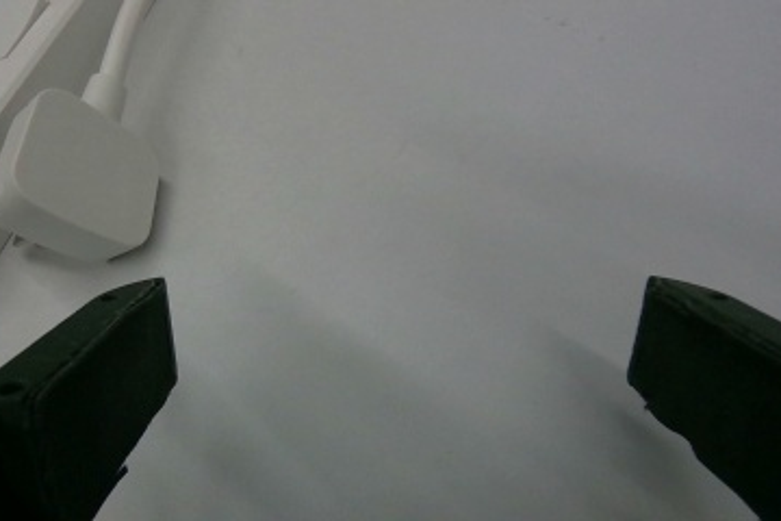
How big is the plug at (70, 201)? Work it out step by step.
Actual span ≈ 3.8 cm
Edge pixels: (52, 248), (105, 115)
Span in pixels = √((105 − 52)² + (248 − 115)²) = 143 px
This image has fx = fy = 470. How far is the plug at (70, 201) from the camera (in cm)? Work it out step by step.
Distance = focal length × actual span ÷ span in pixels = 470 × 3.8 ÷ 143 = 12.5 cm
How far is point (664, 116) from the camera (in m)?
0.146
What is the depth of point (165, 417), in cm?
11.0
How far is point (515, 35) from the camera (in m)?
0.170
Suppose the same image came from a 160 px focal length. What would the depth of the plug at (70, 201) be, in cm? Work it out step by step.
Distance = focal length × actual span ÷ span in pixels = 160 × 3.8 ÷ 143 = 4.3 cm
